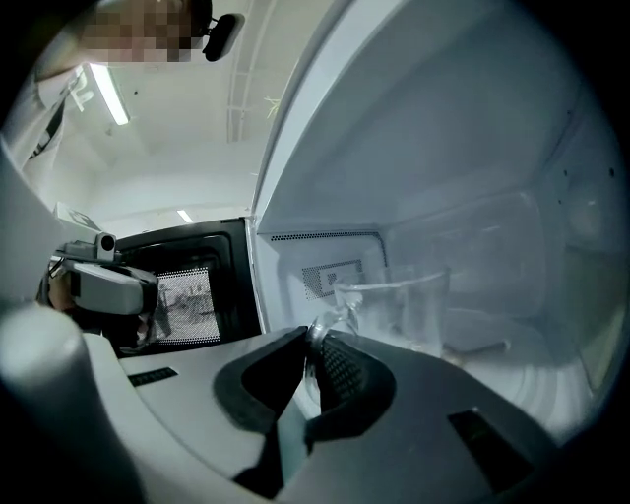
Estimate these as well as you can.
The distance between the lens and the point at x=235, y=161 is 234.3 centimeters.
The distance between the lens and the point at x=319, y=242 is 24.2 centimeters.
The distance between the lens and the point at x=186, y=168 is 196.3 centimeters.
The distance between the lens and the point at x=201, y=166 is 208.5 centimeters.
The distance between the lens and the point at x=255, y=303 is 19.3 centimeters.
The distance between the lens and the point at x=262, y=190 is 12.8 centimeters.
